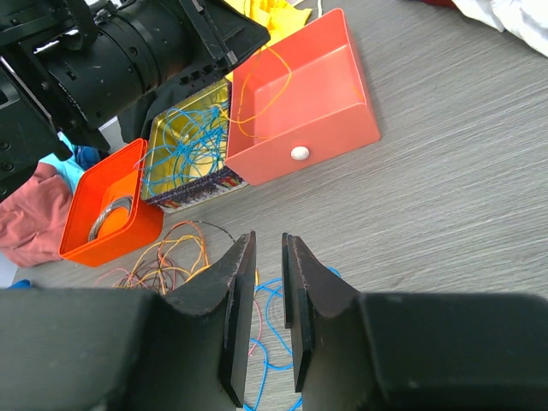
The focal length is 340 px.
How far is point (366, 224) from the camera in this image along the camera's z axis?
0.356 m

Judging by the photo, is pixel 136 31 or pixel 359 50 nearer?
pixel 136 31

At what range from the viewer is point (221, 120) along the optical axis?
0.561 meters

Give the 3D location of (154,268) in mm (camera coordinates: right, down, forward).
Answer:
(-181, 95, 501)

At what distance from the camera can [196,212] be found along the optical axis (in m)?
0.508

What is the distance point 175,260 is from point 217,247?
7.9 centimetres

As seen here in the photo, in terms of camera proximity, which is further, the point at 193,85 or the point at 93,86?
the point at 193,85

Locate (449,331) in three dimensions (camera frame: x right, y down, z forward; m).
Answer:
(0.017, 0.012, 0.032)

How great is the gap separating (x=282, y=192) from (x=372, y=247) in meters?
0.145

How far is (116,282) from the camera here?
535 millimetres

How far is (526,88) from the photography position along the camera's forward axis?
0.330 m

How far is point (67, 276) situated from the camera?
622mm

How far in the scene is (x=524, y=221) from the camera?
28.1cm

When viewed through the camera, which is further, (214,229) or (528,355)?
(214,229)

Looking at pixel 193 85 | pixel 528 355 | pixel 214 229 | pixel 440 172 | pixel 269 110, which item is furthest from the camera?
pixel 269 110

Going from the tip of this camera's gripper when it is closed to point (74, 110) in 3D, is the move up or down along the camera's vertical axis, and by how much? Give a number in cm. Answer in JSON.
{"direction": "up", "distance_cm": 8.1}

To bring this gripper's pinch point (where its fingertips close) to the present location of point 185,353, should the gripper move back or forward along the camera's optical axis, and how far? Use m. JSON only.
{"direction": "back", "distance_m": 0.098}

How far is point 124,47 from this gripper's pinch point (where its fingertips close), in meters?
0.176

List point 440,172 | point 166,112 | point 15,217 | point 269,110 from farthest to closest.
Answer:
point 15,217, point 166,112, point 269,110, point 440,172

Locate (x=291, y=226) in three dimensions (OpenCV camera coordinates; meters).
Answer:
(0.019, 0.026, 0.405)

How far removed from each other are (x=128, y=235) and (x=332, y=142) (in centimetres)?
33.2

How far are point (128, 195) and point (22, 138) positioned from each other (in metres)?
0.441

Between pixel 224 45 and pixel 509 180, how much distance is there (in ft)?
0.908

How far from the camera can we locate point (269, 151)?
40.5 cm

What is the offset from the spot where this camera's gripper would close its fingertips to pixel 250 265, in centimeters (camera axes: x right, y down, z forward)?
(-0.6, 0.4, -2.9)

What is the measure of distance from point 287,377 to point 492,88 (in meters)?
0.363

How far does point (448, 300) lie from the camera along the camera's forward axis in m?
0.034
